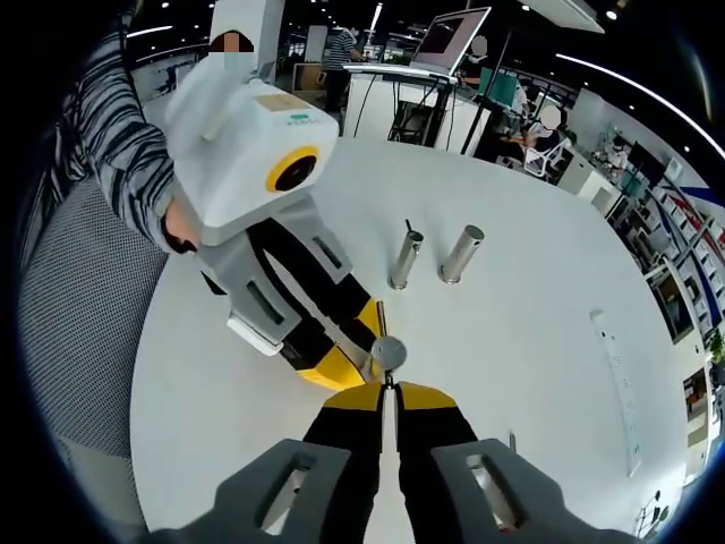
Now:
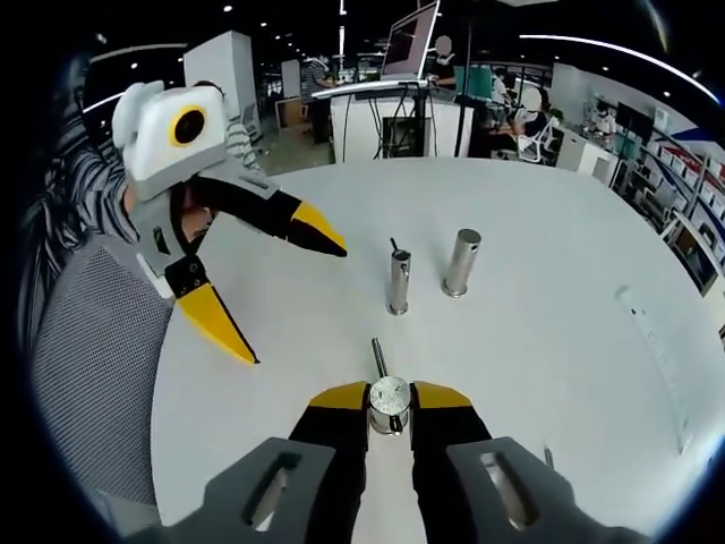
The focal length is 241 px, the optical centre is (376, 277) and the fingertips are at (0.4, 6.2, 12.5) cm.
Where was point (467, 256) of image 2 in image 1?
[469, 249]
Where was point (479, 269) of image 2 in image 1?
[475, 263]
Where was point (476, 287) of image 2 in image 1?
[468, 279]
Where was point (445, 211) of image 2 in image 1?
[453, 204]
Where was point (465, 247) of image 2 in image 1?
[468, 241]
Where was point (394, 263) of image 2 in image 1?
[407, 242]
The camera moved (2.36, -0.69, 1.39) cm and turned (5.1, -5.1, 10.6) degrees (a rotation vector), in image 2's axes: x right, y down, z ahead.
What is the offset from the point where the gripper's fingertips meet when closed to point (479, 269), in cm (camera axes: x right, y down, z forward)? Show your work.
Same point in image 1: (475, 263)
Lens distortion: too large to triangulate
Depth ~ 24.3 cm
Right of the camera ~ 11.1 cm
Down from the camera ~ -0.9 cm
Offset = (right, down, depth) - fingertips = (11.1, -0.9, 24.3) - (0.4, 6.2, 12.5) = (10.7, -7.1, 11.8) cm
Between the fingers? no
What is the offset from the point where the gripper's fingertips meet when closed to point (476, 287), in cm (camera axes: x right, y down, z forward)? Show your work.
Same point in image 1: (468, 279)
Lens distortion: small
Without the rotation = (468, 279) rotated by (-5.1, 5.1, -10.6) degrees = (494, 281)
Parallax in x = 494 - 476 = 18 px
Pixels from centre = 494 - 376 = 118 px
Depth = (focal length * move right - pixels from centre * move ahead) / parallax = (241 * 2.36 - 118 * 1.39) / 18 = (568.76 - 164.02) / 18 = 404.74 / 18 = 22.5 cm
Right of the camera ~ 9.9 cm
Down from the camera ~ 1.0 cm
Offset = (right, down, depth) - fingertips = (9.9, 1.0, 22.5) - (0.4, 6.2, 12.5) = (9.5, -5.2, 10.0) cm
Between the fingers? no
